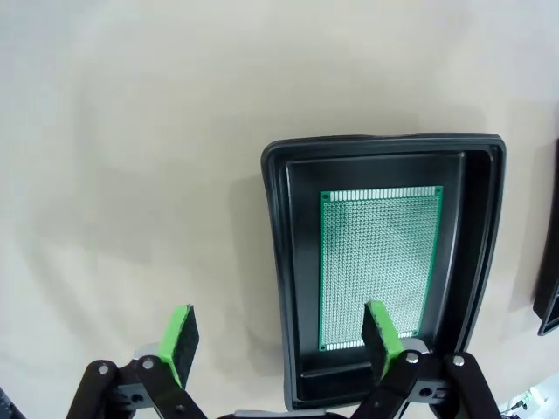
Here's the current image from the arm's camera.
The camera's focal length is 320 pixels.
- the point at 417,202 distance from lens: 0.183 meters
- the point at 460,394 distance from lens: 0.075 meters
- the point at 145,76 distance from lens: 0.149 meters
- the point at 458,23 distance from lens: 0.147 meters
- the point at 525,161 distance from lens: 0.179 meters
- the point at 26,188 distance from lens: 0.162 meters
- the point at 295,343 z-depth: 0.193 meters
